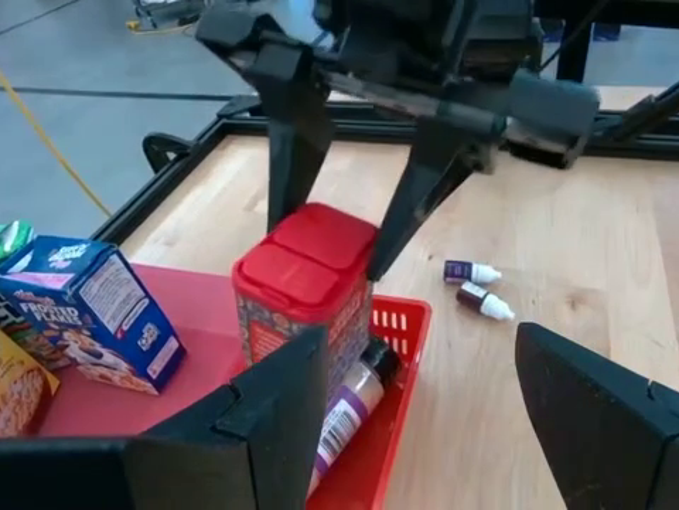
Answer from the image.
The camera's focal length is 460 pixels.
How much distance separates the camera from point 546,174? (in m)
0.485 m
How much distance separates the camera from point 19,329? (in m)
0.361 m
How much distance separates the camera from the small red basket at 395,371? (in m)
0.307 m
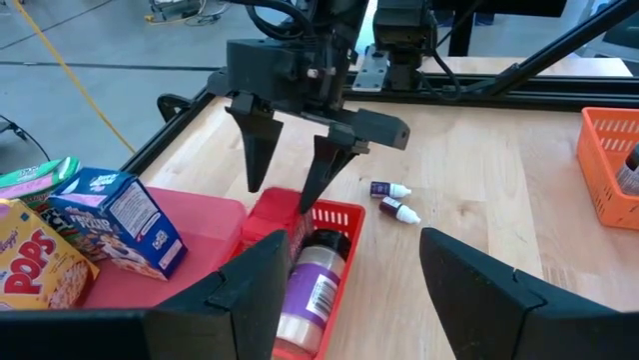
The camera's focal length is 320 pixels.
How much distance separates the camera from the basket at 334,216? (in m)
0.336 m
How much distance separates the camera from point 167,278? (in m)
0.349 m
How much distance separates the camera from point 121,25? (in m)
4.017 m
